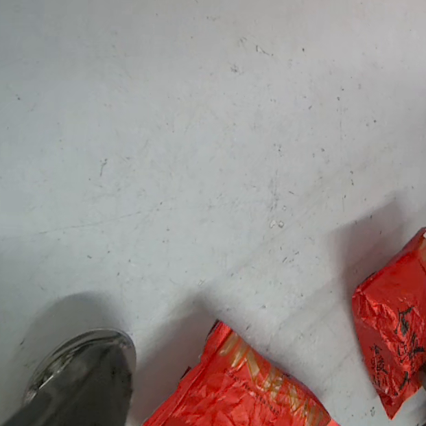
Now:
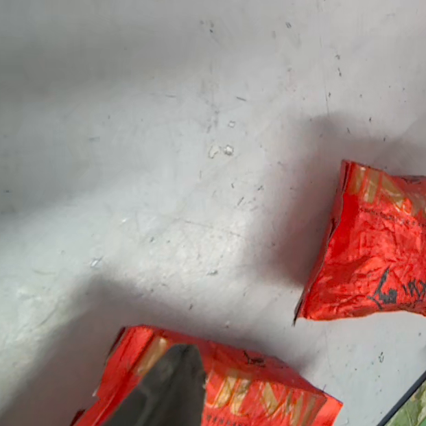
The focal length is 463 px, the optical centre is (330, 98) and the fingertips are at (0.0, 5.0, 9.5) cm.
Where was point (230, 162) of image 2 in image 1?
[281, 232]
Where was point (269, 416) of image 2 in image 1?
[292, 411]
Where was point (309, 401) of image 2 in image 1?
[319, 414]
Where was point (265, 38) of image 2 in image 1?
[308, 157]
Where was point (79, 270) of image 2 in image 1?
[191, 286]
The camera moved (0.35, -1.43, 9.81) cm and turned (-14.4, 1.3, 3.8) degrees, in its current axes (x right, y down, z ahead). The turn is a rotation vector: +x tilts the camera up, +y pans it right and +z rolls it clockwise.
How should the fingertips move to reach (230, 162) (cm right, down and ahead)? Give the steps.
Match in image 1: (281, 232)
Lens distortion: small
With the camera's turn undone = (281, 232) rotated by (14.4, -1.3, -3.8) degrees = (277, 115)
Shift in x = 277 - 230 = 47 px
Pixels from centre = 277 - 330 = -53 px
Depth = (focal length * move right - pixels from centre * move ahead) / shift = (463 * 0.35 - (-53) * 9.81) / 47 = (162.05 - (-519.93)) / 47 = 681.98 / 47 = 14.5 cm
Right of the camera = (x - centre x) * depth / focal length = (230 - 330) * 14.5 / 463 = -3.1 cm
Down from the camera = (y - centre y) * depth / focal length = (162 - 98) * 14.5 / 463 = 2.0 cm
Offset = (right, down, depth) - fingertips = (-3.1, 2.0, 14.5) - (0.0, 5.0, 9.5) = (-3.1, -3.0, 5.0) cm
Between the fingers? no
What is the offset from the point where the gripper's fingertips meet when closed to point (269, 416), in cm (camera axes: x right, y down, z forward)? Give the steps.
Match in image 1: (292, 411)
Lens distortion: small
With the camera's turn undone = (292, 411) rotated by (14.4, -1.3, -3.8) degrees = (301, 266)
Shift in y = 266 - 416 = -150 px
Pixels from centre = 266 - 98 = 168 px
Depth = (focal length * move down - pixels from centre * move ahead) / shift = (463 * (-1.43) - 168 * 9.81) / (-150) = (-662.09 - 1648.08) / (-150) = -2310.17 / (-150) = 15.4 cm
Right of the camera: about -2.1 cm
Down from the camera: about 9.9 cm
Offset = (right, down, depth) - fingertips = (-2.1, 9.9, 15.4) - (0.0, 5.0, 9.5) = (-2.1, 4.9, 5.9) cm
Between the fingers? no
